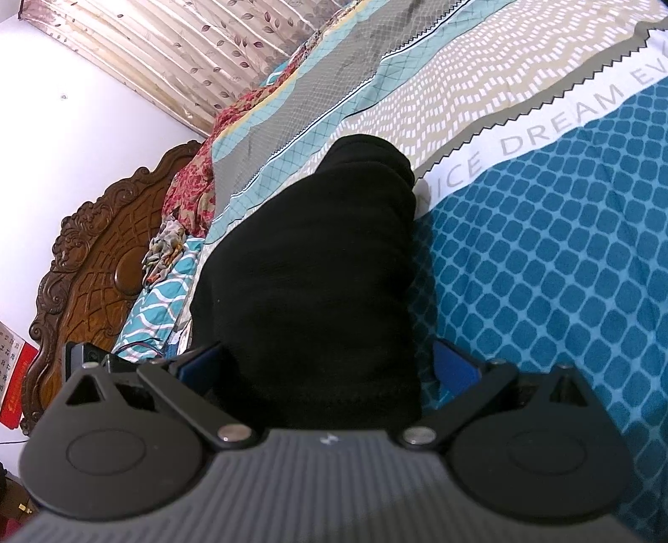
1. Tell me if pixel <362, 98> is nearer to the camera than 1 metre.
yes
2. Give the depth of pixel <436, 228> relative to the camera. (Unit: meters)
0.182 metres
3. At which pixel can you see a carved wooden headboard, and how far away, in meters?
<95, 267>, 0.984 metres
